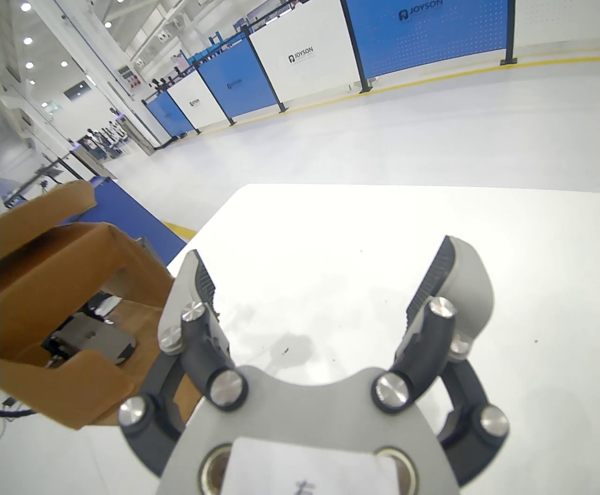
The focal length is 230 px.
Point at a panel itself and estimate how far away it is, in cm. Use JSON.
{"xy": [401, 35], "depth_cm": 225.3}
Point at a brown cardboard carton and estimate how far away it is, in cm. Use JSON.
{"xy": [80, 251], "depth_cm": 9.9}
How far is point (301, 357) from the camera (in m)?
0.320
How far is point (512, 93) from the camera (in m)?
1.702
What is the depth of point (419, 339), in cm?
6.7
